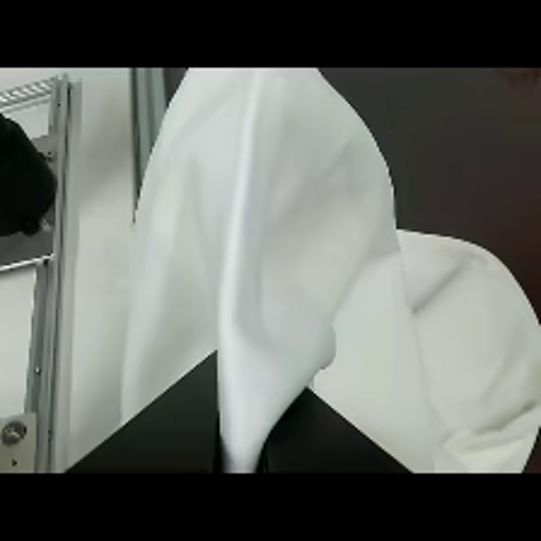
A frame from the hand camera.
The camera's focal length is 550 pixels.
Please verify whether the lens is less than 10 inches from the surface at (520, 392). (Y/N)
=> N
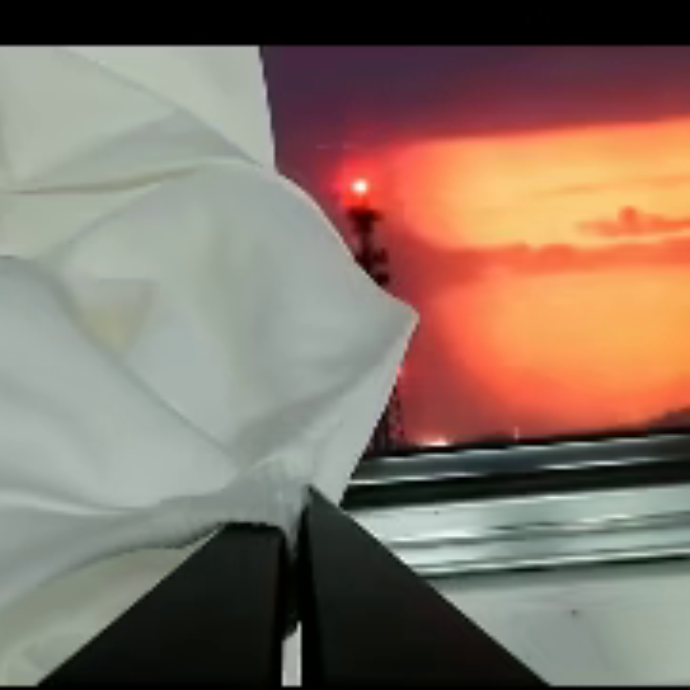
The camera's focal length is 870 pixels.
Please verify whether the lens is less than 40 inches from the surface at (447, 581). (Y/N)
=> Y
